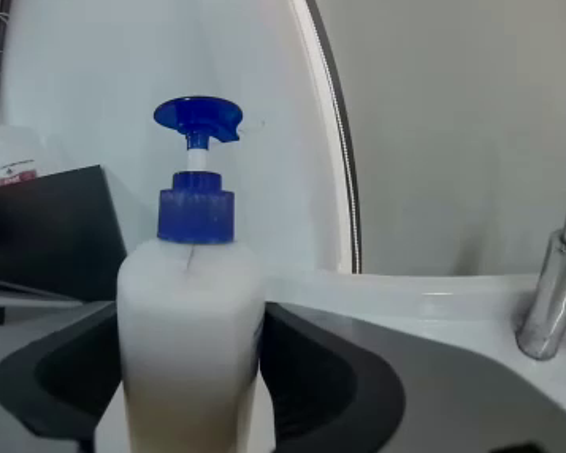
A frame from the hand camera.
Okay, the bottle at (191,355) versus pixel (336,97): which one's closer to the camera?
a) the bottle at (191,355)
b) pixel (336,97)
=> a
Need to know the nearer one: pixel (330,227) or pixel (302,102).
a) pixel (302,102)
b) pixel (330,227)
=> a
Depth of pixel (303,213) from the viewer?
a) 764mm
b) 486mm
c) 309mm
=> c
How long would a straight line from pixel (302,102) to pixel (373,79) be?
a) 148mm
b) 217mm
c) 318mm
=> a
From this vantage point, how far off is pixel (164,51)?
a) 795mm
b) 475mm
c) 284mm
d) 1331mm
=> c
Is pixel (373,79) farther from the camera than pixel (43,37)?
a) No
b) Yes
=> a
